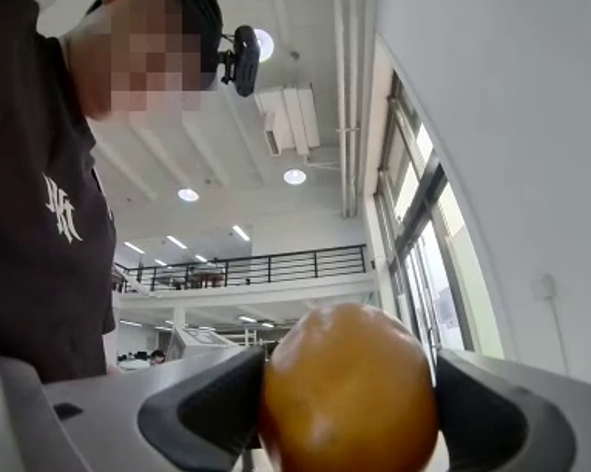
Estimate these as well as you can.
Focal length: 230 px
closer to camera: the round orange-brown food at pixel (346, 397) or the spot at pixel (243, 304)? the round orange-brown food at pixel (346, 397)
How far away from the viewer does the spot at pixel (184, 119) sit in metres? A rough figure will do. 4.7 m
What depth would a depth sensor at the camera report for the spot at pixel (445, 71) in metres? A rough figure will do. 1.2 m
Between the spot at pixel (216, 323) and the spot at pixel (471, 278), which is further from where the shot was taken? the spot at pixel (216, 323)
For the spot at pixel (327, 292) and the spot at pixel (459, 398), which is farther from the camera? the spot at pixel (327, 292)
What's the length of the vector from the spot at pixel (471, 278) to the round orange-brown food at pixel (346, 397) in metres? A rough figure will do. 2.3 m
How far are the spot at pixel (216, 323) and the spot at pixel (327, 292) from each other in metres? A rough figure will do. 3.5 m
